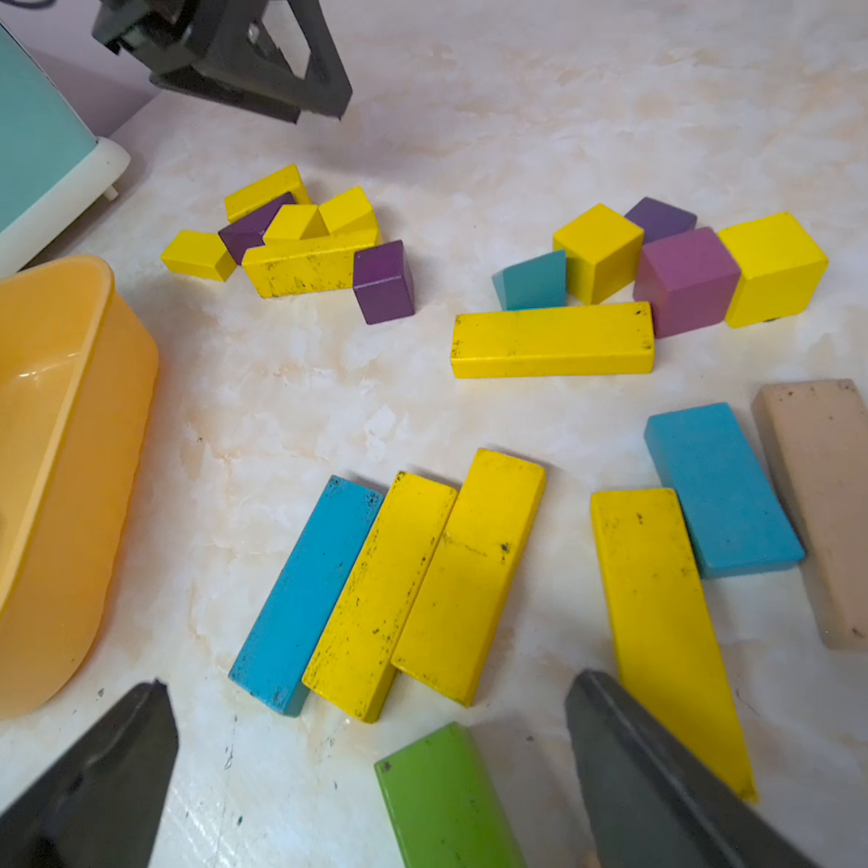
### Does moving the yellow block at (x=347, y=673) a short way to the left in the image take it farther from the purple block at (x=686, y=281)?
Yes

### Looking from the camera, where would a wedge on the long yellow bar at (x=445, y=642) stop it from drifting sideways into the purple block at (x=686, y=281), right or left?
Right

